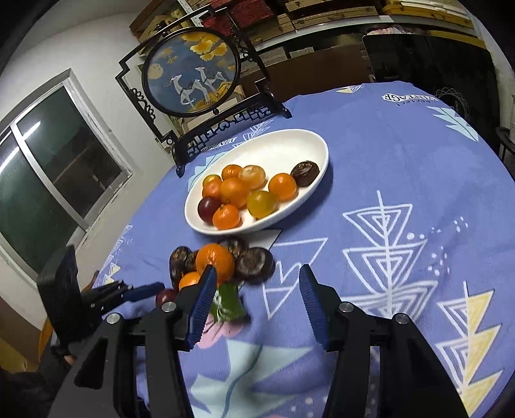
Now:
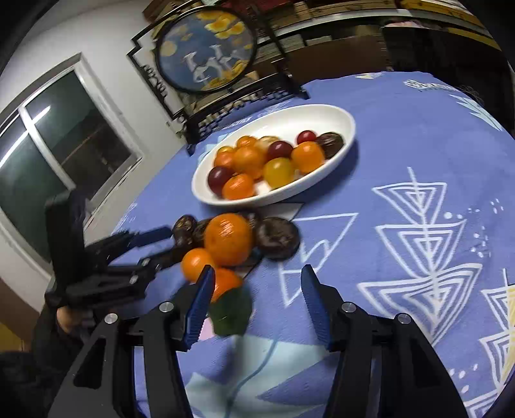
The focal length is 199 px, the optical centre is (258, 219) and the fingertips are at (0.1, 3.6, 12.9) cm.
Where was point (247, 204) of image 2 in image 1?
[233, 233]
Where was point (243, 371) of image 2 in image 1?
[236, 371]
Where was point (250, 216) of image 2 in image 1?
[235, 244]
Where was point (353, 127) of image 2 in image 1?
[327, 155]
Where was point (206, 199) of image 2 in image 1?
[198, 227]
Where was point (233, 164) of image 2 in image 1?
[220, 195]
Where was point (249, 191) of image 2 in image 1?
[235, 220]
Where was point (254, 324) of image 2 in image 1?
[243, 333]
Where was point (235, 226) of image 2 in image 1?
[220, 256]
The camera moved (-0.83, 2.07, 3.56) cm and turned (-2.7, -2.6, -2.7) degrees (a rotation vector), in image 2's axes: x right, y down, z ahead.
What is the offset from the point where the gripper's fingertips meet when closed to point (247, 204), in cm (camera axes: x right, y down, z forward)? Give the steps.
In image 1: (233, 233)
Lens distortion: small
With the camera's turn undone = (233, 233) rotated by (2.7, 2.6, 2.7) degrees = (242, 223)
Shift in y = 223 - 204 = 19 px
Pixels from centre = 223 - 219 = 4 px
Depth = (focal length * move down - pixels from centre * move ahead) / shift = (199 * 2.07 - 4 * 3.56) / 19 = (411.93 - 14.24) / 19 = 397.69 / 19 = 20.9 cm
Right of the camera: about -1.3 cm
Down from the camera: about -1.5 cm
Offset = (right, down, depth) - fingertips = (-1.3, -1.5, 20.9) - (0.1, 3.6, 12.9) = (-1.4, -5.1, 8.0) cm
Between the fingers? no
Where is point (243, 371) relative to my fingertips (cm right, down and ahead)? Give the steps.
In image 1: (236, 371)
Lens distortion: too large to triangulate
Estimated depth: about 11.2 cm
Right of the camera: about -1.1 cm
Down from the camera: about 11.1 cm
Offset = (right, down, depth) - fingertips = (-1.1, 11.1, 11.2) - (0.1, 3.6, 12.9) = (-1.2, 7.5, -1.7) cm
Between the fingers? no
